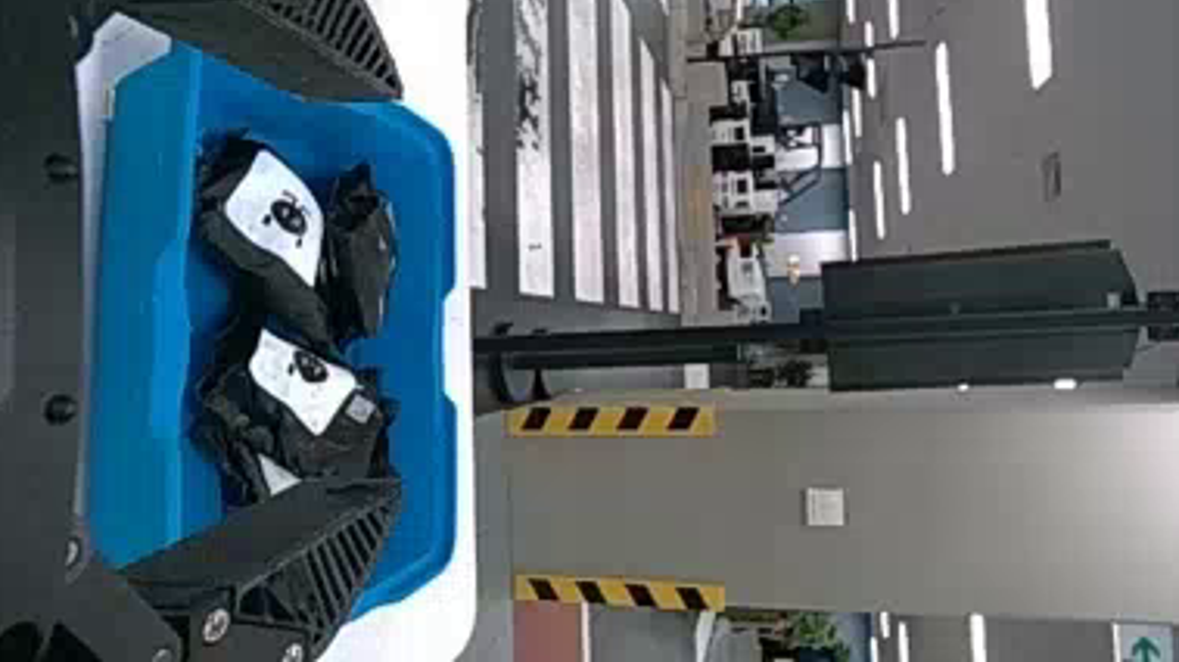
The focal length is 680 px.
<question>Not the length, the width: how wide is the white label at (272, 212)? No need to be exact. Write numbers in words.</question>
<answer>Six centimetres.</answer>
